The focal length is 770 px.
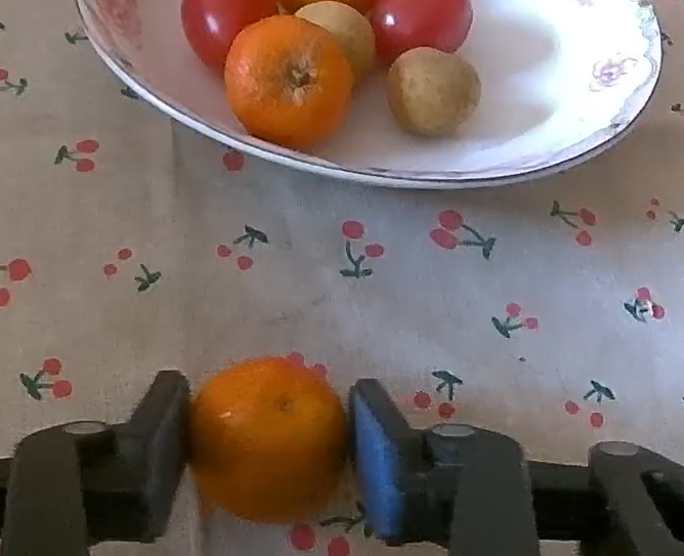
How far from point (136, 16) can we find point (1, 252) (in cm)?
8.4

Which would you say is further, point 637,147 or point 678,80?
point 678,80

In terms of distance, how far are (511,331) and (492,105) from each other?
7.4cm

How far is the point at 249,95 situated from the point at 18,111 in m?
0.076

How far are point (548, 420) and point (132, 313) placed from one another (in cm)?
10.6

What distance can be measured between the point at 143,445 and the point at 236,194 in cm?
10.6

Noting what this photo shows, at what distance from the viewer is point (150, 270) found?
7.50 inches

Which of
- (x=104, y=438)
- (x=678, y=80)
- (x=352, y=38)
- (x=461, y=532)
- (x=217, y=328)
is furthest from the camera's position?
(x=678, y=80)

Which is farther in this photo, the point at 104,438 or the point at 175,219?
the point at 175,219

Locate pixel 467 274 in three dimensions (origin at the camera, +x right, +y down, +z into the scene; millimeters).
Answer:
(34, -1, 206)

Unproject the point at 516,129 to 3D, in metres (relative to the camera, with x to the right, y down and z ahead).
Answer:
(0.053, -0.044, 0.225)

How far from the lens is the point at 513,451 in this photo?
0.102 meters

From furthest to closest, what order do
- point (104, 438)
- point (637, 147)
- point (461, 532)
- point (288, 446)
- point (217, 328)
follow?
point (637, 147)
point (217, 328)
point (288, 446)
point (104, 438)
point (461, 532)

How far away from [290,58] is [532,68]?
0.096 metres

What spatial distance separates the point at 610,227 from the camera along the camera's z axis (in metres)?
0.221

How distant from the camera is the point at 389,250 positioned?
20.6 centimetres

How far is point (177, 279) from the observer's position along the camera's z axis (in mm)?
191

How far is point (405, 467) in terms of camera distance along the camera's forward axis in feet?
0.362

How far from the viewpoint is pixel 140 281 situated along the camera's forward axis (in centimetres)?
18.8

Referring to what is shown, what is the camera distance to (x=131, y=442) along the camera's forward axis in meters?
0.113

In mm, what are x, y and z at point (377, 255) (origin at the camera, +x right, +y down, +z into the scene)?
(9, -6, 204)

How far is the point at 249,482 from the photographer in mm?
139
